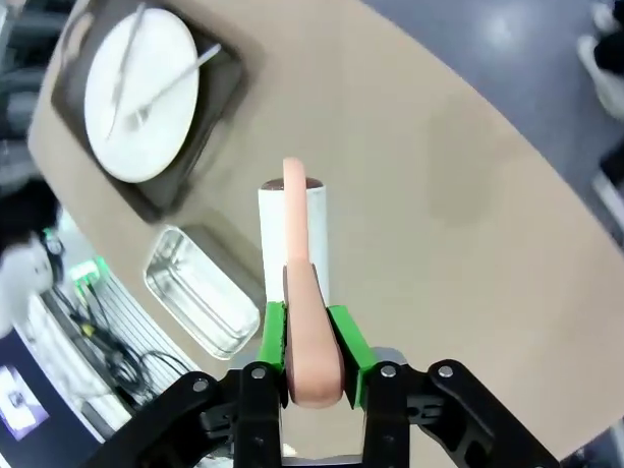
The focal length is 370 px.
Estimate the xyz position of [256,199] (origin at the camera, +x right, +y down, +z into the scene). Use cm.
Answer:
(-7.3, -4.5, 47.9)

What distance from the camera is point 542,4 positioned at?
2.538 ft

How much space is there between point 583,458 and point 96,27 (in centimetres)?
216.6

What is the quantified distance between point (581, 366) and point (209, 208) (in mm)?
562

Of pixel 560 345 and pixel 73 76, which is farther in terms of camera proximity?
pixel 73 76

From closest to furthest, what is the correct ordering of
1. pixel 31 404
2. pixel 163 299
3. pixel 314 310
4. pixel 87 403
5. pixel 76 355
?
pixel 314 310, pixel 163 299, pixel 31 404, pixel 76 355, pixel 87 403

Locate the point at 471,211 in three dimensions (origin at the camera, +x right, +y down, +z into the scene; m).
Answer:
(0.178, -0.026, 0.385)

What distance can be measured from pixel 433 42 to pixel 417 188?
2.541 ft

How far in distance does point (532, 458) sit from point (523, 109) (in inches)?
42.65

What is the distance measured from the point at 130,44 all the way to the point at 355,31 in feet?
1.149

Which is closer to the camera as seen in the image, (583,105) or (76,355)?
(583,105)

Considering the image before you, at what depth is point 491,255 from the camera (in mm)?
389

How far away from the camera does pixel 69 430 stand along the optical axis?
823mm

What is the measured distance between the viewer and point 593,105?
0.813 m

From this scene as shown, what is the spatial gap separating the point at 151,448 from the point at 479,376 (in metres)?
0.460

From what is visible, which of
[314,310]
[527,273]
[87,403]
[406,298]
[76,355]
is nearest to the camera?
[314,310]

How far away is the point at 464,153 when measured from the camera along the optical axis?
37.3 centimetres

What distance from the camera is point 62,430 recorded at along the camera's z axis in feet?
2.655

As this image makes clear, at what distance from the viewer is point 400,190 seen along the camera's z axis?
16.11 inches

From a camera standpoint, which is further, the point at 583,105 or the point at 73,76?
the point at 583,105

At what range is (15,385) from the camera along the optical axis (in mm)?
799

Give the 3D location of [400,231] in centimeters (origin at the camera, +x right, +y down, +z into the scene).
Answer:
(10.3, -0.3, 42.2)

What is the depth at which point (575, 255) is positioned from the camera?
0.350m
